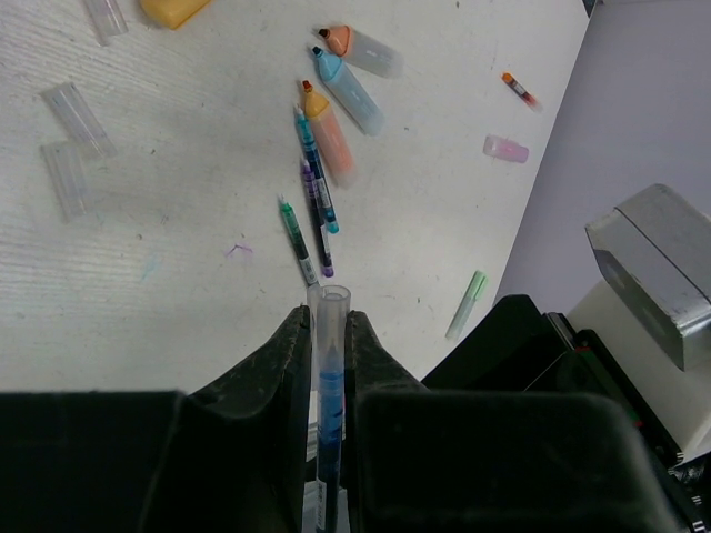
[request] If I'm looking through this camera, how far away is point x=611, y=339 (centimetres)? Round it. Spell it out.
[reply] sixteen centimetres
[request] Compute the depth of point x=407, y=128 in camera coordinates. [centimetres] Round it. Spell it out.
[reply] forty-six centimetres
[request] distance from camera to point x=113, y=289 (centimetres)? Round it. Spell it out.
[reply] twenty-eight centimetres
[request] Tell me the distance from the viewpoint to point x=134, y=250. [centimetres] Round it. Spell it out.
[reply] twenty-nine centimetres
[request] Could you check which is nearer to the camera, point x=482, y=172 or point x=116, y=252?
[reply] point x=116, y=252
